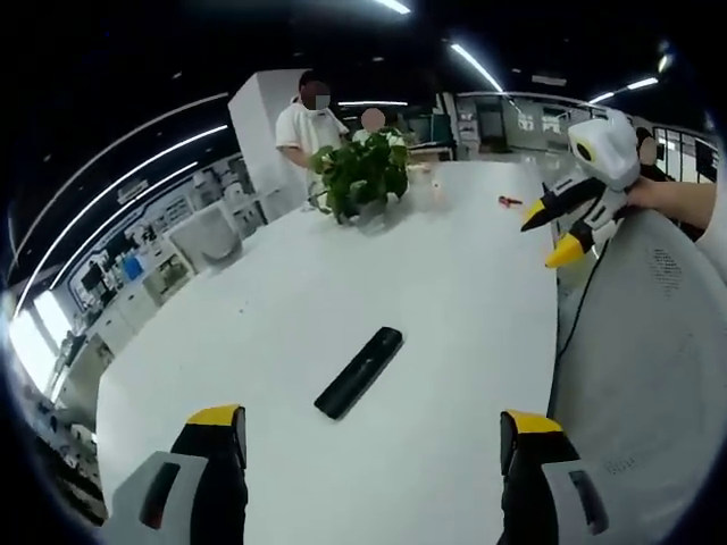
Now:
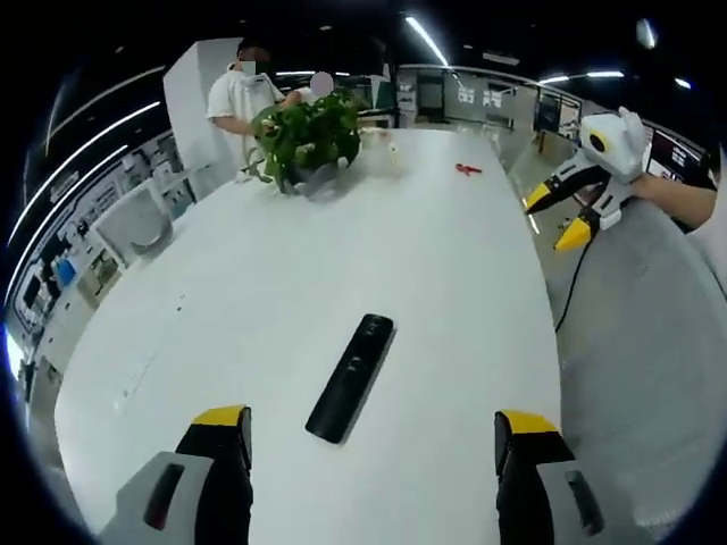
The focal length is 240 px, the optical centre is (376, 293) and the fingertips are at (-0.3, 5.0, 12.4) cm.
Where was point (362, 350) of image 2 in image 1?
[373, 354]
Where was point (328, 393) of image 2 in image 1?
[339, 381]
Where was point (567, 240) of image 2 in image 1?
[556, 256]
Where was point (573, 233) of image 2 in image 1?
[562, 248]
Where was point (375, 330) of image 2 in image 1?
[386, 339]
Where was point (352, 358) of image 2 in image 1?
[364, 359]
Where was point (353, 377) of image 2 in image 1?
[362, 372]
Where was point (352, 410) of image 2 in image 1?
[354, 396]
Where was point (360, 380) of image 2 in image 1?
[366, 375]
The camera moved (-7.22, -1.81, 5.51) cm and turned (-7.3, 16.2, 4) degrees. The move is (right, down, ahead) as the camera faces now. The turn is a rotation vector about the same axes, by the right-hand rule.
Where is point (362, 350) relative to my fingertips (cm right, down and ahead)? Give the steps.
Match in image 1: (373, 354)
Lens distortion: small
Corrected for the turn = (373, 354) rotated by (7.3, -16.2, -4) degrees = (307, 326)
Disparity in x = 307 - 362 = -55 px
Pixels from centre = 307 - 376 = -69 px
Depth = (focal length × move right - pixels from centre × move ahead) / disparity = (240 × (-7.22) - (-69) × 5.51) / (-55) = (-1732.8 - (-380.19)) / (-55) = -1352.61 / (-55) = 24.6 cm
Right of the camera = (x - centre x) × depth / focal length = (362 - 376) × 24.6 / 240 = -1.4 cm
Down from the camera = (y - centre y) × depth / focal length = (350 - 293) × 24.6 / 240 = 5.8 cm
Offset = (right, down, depth) - fingertips = (-1.4, 5.8, 24.6) - (-0.3, 5.0, 12.4) = (-1.1, 0.8, 12.2) cm
Is that point where the fingertips would close? no
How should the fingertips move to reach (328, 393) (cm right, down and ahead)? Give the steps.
Match in image 1: (339, 381)
Lens distortion: small
Corrected for the turn = (339, 381) rotated by (7.3, -16.2, -4) degrees = (273, 358)
Disparity in x = 273 - 328 = -55 px
Pixels from centre = 273 - 376 = -103 px
Depth = (focal length × move right - pixels from centre × move ahead) / disparity = (240 × (-7.22) - (-103) × 5.51) / (-55) = (-1732.8 - (-567.53)) / (-55) = -1165.27 / (-55) = 21.2 cm
Right of the camera ≈ -4.5 cm
Down from the camera ≈ 9.5 cm
Offset = (right, down, depth) - fingertips = (-4.5, 9.5, 21.2) - (-0.3, 5.0, 12.4) = (-4.2, 4.5, 8.8) cm
Is that point where the fingertips would close? no
